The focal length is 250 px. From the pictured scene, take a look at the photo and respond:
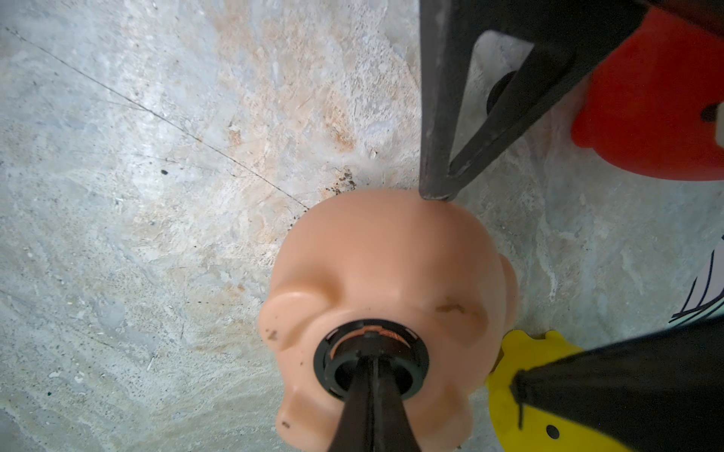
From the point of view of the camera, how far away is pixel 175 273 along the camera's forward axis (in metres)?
0.17

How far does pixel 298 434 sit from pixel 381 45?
0.589 feet

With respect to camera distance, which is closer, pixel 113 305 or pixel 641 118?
pixel 641 118

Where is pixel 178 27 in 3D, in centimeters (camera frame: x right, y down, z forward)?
(-9.4, -9.0, 12.6)

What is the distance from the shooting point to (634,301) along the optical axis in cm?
28.8

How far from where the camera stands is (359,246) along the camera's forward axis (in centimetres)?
8.7

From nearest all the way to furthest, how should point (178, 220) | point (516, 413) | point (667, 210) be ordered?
point (178, 220), point (516, 413), point (667, 210)

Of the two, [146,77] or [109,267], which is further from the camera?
[109,267]

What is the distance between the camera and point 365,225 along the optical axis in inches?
3.61

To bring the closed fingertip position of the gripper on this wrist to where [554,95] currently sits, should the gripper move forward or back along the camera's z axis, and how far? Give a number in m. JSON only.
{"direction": "back", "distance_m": 0.017}

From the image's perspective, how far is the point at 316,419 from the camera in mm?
92

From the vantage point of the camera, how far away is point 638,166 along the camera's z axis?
5.98 inches

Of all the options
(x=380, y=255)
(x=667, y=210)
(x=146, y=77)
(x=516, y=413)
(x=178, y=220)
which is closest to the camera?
(x=380, y=255)

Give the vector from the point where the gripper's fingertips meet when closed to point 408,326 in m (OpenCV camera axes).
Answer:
(0.012, -0.019, -0.013)

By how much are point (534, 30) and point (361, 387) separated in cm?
9.9

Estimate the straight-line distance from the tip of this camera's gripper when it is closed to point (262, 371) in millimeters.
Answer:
155

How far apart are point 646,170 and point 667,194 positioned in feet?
0.49

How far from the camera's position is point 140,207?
14.9 centimetres

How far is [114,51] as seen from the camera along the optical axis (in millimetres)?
124

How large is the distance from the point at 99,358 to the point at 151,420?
0.215 feet

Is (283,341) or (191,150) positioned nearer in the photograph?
(283,341)

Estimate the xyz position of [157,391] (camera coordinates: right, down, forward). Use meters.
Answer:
(-0.159, 0.119, 0.192)

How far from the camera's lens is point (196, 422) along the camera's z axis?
0.688 feet

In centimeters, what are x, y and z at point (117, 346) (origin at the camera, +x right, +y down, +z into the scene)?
(-17.1, 7.9, 17.3)

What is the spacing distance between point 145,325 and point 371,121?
19.9 cm

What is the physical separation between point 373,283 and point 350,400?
0.03 m

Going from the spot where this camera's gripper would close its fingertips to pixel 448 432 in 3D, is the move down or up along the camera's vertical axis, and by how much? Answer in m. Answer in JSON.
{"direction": "down", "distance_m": 0.022}
